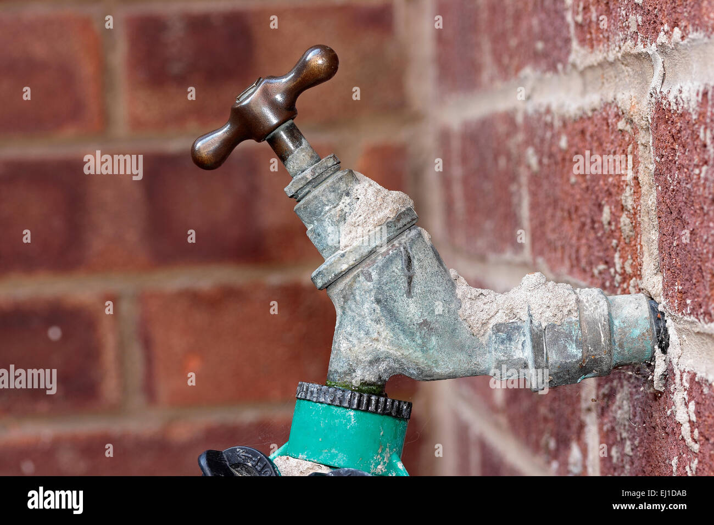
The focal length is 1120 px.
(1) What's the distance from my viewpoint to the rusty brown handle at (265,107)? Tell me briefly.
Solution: The depth is 37.0 cm.
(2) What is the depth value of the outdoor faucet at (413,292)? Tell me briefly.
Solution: 37.1 cm or so.
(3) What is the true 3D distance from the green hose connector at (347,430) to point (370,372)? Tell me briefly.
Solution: About 2.1 cm.
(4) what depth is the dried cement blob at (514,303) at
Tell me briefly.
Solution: About 37.9 cm.
